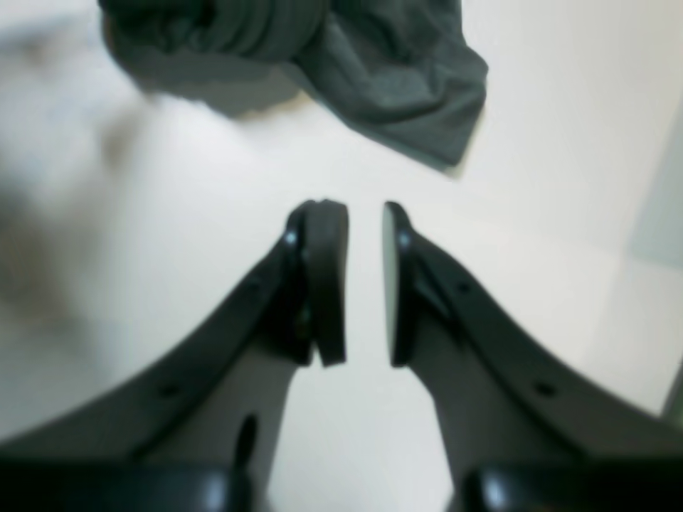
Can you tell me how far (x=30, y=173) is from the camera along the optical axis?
228 mm

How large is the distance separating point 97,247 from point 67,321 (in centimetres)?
4.4

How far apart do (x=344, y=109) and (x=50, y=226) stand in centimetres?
19.4

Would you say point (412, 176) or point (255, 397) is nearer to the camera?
point (255, 397)

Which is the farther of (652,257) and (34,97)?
(652,257)

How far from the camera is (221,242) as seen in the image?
0.249 meters

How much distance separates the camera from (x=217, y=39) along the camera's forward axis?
0.241m

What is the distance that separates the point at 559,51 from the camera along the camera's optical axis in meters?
0.337

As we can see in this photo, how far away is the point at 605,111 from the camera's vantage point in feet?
1.125

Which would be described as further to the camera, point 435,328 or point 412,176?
point 412,176

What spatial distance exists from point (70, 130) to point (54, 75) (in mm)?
34

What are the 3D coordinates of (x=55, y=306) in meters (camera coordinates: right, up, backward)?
(-0.158, -0.028, -0.223)

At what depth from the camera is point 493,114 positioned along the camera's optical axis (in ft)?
1.021

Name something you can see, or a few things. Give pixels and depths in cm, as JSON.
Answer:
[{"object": "t-shirt", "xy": [395, 86], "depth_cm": 27.6}]

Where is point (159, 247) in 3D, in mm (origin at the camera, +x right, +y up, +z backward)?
(-108, 5, -240)

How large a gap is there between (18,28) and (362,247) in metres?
0.243

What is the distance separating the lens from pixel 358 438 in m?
0.254

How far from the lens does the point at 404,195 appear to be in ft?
0.929
